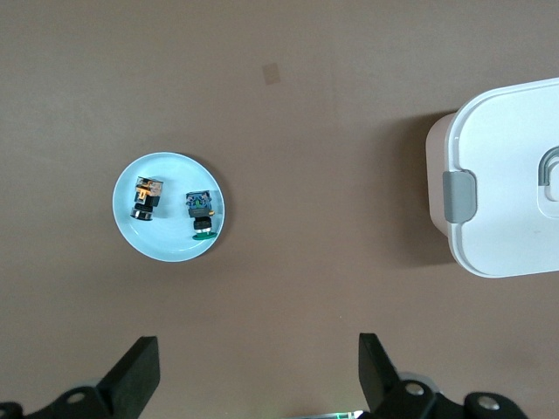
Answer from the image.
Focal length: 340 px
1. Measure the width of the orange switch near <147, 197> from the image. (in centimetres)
3.5 centimetres
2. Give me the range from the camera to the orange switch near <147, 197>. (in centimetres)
53.4 centimetres
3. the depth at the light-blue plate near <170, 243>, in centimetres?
58.5 centimetres
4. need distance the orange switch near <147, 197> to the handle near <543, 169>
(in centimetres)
54.3 centimetres
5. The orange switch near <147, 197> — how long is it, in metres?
0.067 metres
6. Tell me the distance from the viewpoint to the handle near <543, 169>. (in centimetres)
40.0 centimetres
